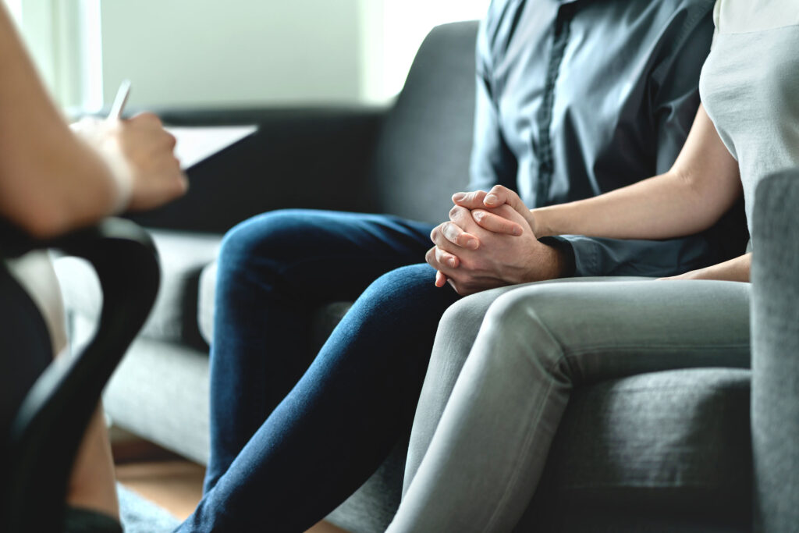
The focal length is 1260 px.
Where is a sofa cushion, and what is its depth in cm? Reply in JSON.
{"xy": [429, 129], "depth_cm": 261.9}
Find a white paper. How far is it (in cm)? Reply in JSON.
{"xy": [205, 140], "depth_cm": 207.2}
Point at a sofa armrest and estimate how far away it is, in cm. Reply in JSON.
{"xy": [275, 165], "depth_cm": 286.2}
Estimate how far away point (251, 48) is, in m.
3.714
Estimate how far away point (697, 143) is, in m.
1.859
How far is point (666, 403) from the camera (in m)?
1.473
